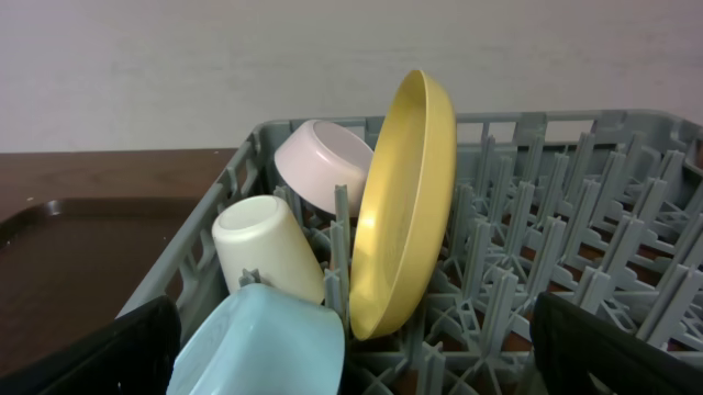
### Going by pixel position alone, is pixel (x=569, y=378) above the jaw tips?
no

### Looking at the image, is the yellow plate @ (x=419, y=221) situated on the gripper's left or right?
right

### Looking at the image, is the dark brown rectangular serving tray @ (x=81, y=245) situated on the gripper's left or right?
left

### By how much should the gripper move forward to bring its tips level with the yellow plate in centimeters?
7.1cm

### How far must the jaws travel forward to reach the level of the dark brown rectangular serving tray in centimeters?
26.9cm

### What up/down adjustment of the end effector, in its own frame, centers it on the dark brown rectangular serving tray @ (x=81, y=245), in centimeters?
14.8cm down

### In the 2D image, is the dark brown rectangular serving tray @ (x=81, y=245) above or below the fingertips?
above

